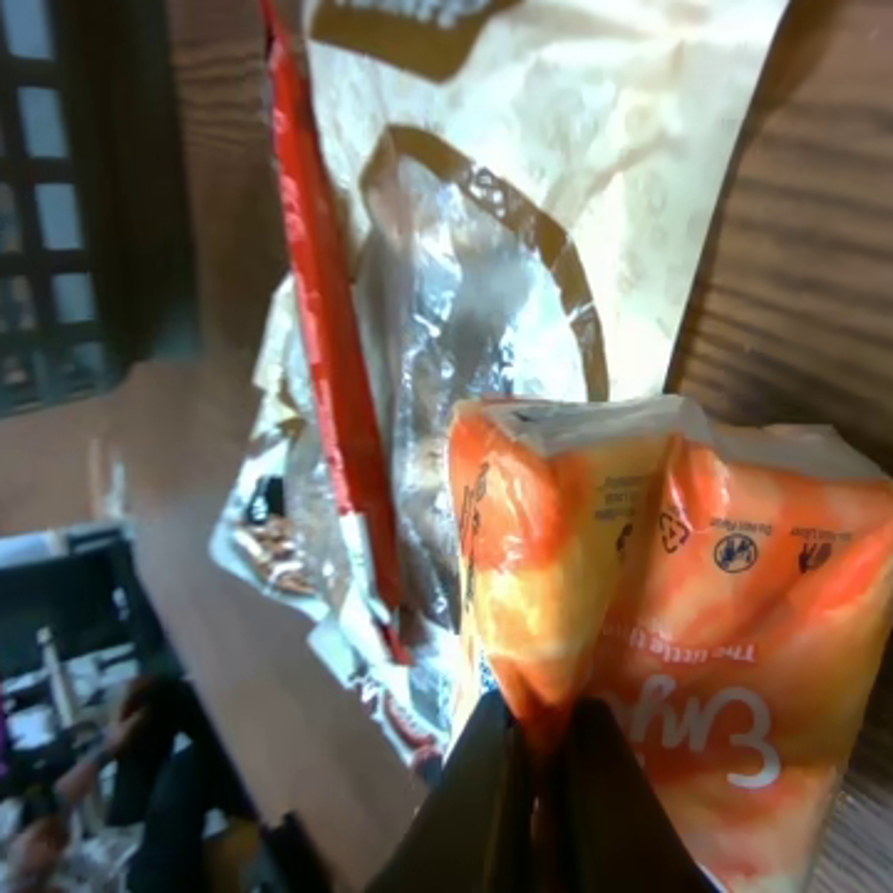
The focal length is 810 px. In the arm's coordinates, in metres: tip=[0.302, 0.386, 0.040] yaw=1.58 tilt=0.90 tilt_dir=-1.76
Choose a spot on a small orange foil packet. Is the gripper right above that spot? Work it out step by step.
Small orange foil packet: pixel (693, 608)
Spot straight below the gripper: (807, 613)
Gap right in the image ≈ 0.009 m (measured in the arm's xy plane; from this camera angle, the point appears left of the landing spot)
Gap up in the image ≈ 0.017 m
Image right, in the arm's axes = (cos(yaw), sin(yaw)) = (cos(1.58), sin(1.58)) = (-0.009, 1.000)
Image up, in the arm's axes = (-sin(yaw), cos(yaw)) = (-1.000, -0.009)
Move = gap right * image right + gap up * image up = 0.009 * (-0.009, 1.000) + 0.017 * (-1.000, -0.009) = (-0.017, 0.009) m
New position = tip + move = (0.302, 0.386) + (-0.017, 0.009) = (0.285, 0.395) m
Length of the move = sqrt((-0.017)^2 + 0.009^2) = 0.019 m
Lined up (within 0.02 m)? 0.019 < 0.02, so yes
